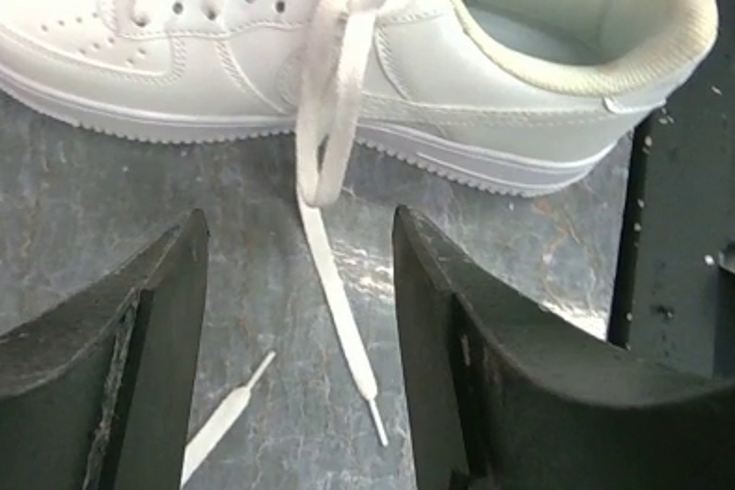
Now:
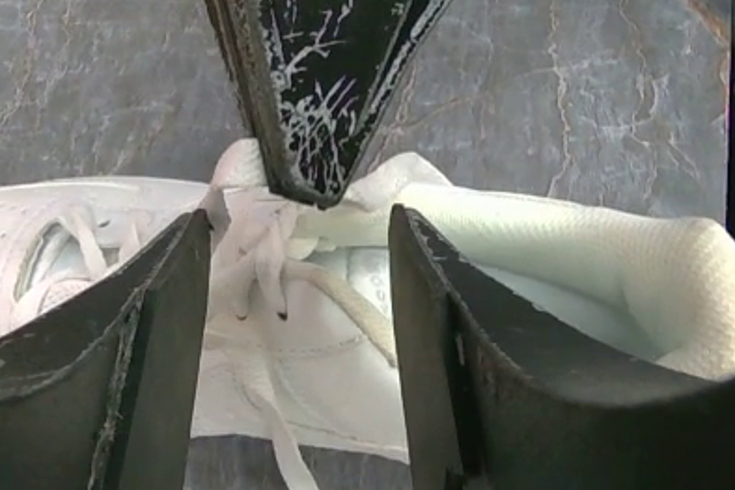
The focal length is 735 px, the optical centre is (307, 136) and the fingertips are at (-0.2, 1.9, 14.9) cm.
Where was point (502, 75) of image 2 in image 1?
out of view
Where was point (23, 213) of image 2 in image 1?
out of view
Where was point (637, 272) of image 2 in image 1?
out of view
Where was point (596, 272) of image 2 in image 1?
out of view
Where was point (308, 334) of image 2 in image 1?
[410, 2]
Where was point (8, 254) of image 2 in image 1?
out of view
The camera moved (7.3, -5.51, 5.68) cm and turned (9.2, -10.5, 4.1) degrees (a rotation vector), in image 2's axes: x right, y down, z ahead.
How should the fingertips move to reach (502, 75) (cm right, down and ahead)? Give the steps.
Same point in image 1: out of view, so can't triangulate
Estimated depth ≈ 33.3 cm
Right of the camera = (x - centre x) * depth / focal length = (502 - 307) * 33.3 / 735 = 8.8 cm
Down from the camera = (y - centre y) * depth / focal length = (75 - 136) * 33.3 / 735 = -2.8 cm
Offset = (right, down, depth) - fingertips = (8.8, -2.8, 33.3) - (-0.2, 1.9, 14.9) = (9.0, -4.7, 18.4) cm
Between the fingers? no
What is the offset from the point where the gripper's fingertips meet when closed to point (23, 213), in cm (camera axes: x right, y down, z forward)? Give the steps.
Same point in image 1: out of view, so can't triangulate
Estimated depth ≈ 24.6 cm
Right of the camera = (x - centre x) * depth / focal length = (23 - 307) * 24.6 / 735 = -9.5 cm
Down from the camera = (y - centre y) * depth / focal length = (213 - 136) * 24.6 / 735 = 2.6 cm
Offset = (right, down, depth) - fingertips = (-9.5, 2.6, 24.6) - (-0.2, 1.9, 14.9) = (-9.3, 0.7, 9.7) cm
Between the fingers? no
